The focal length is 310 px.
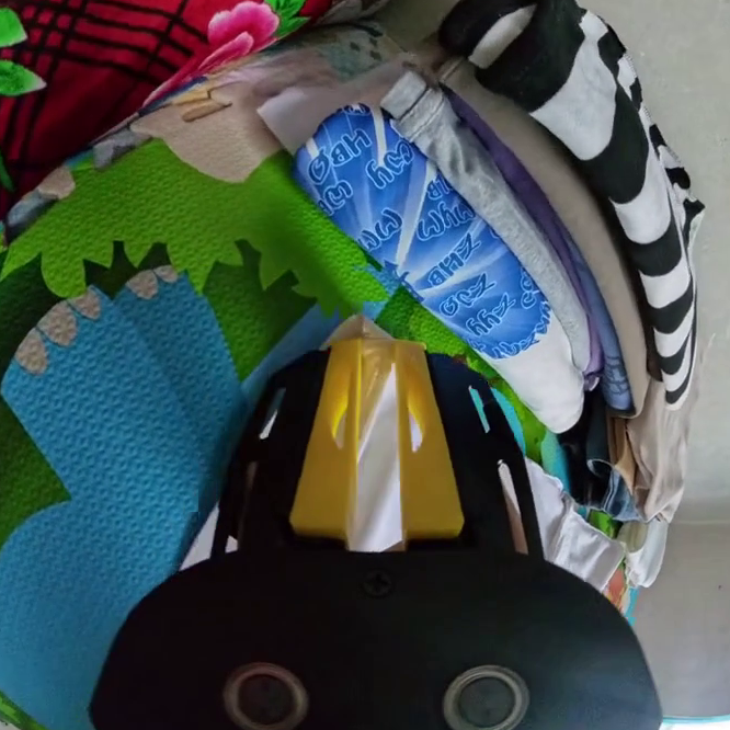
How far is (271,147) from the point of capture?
0.26 metres

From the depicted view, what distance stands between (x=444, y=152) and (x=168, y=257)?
0.773ft

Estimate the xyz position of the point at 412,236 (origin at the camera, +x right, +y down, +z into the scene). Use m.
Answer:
(0.040, -0.108, 0.243)

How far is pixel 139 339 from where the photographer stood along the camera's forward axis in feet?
0.62

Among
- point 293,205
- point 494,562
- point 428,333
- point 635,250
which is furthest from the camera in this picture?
point 428,333

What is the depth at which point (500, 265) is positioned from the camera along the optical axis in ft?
0.85

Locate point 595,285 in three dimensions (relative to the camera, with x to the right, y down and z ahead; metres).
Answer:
(0.231, -0.077, 0.249)

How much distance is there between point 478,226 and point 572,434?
0.40 m

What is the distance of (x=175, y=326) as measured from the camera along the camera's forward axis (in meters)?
0.21

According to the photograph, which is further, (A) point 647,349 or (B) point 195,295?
(A) point 647,349

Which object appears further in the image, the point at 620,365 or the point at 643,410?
the point at 643,410

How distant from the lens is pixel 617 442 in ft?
1.18

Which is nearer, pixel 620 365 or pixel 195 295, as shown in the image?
pixel 195 295

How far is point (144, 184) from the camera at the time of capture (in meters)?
0.19

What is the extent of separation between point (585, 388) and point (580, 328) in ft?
0.49

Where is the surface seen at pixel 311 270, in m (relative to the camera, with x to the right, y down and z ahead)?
(-0.049, -0.086, 0.271)

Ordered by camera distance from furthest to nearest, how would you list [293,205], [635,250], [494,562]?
[293,205] → [635,250] → [494,562]

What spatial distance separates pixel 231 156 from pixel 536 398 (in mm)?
437

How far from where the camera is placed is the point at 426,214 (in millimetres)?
235

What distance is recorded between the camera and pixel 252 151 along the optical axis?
9.76 inches

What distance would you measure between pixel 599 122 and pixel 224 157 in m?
0.30

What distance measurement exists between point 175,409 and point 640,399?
1.747 feet

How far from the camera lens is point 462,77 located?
0.14 meters
